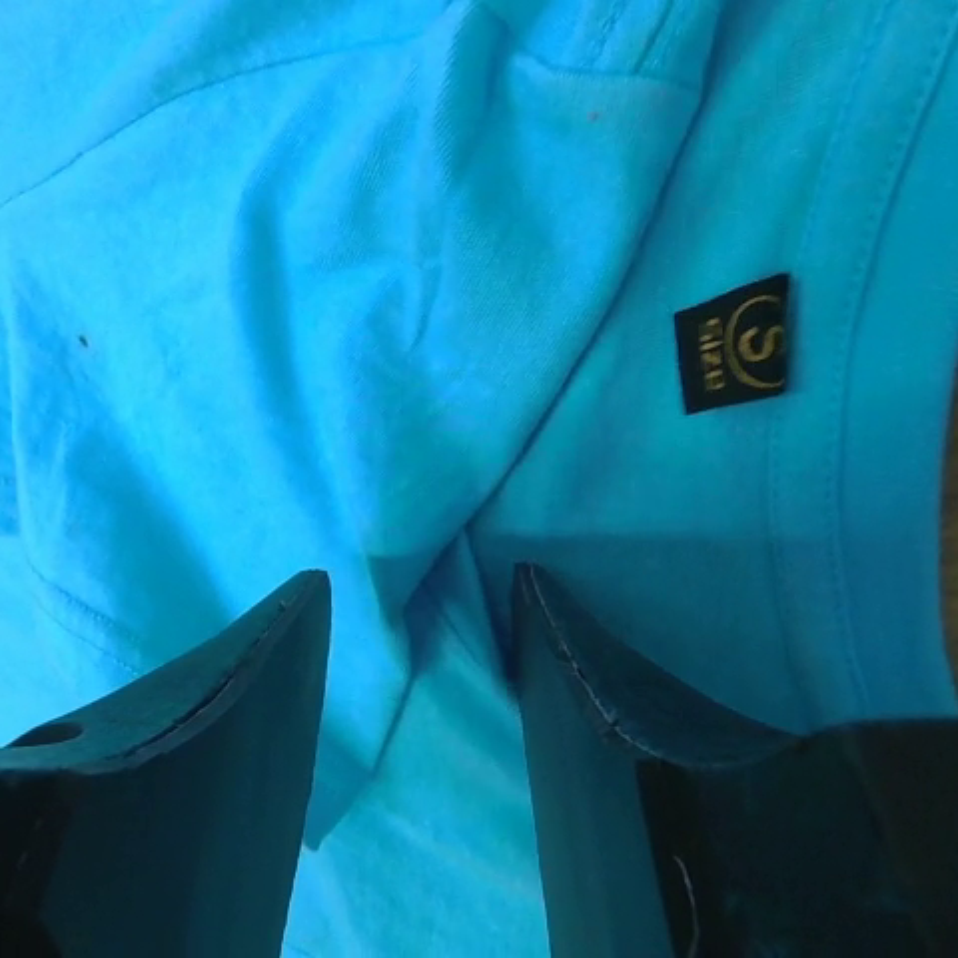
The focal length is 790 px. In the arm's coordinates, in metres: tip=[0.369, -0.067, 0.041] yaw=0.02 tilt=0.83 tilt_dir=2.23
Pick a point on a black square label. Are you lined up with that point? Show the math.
Black square label: pixel (735, 342)
Where the gripper would land if it went straight down: (442, 574)
Gap right in the image ≈ 0.053 m
Gap up in the image ≈ 0.047 m
Image right, in the arm's axes = (cos(yaw), sin(yaw)) = (cos(0.02), sin(0.02)) = (1.000, 0.020)
Image up, in the arm's axes = (-sin(yaw), cos(yaw)) = (-0.020, 1.000)
Move = gap right * image right + gap up * image up = 0.053 * (1.000, 0.020) + 0.047 * (-0.020, 1.000) = (0.052, 0.048) m
Target = tip + move = (0.369, -0.067) + (0.052, 0.048) = (0.421, -0.019) m
Distance to move = sqrt(0.052^2 + 0.048^2) = 0.071 m
Lined up (within 0.02 m)? 0.071 >= 0.02, so no
